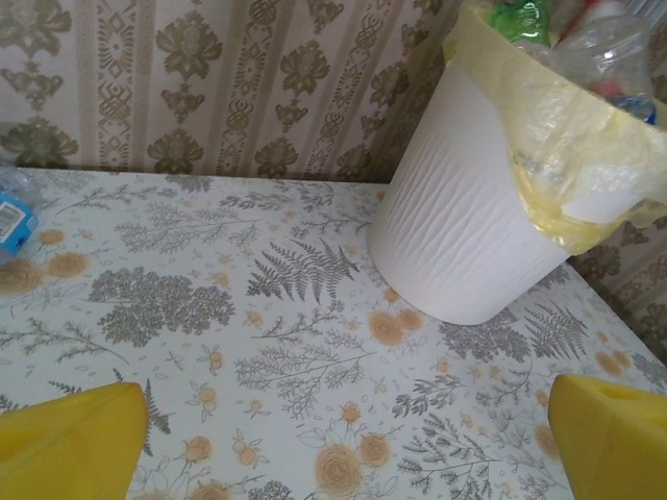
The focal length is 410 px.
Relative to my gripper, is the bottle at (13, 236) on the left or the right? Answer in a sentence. For the bottle at (13, 236), it's left.
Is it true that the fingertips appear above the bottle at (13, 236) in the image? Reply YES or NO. NO.
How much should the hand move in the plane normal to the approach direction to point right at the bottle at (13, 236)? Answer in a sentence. You'd move 27.7 cm to the left and 6.6 cm down.
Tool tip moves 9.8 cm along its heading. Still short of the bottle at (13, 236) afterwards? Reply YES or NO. YES
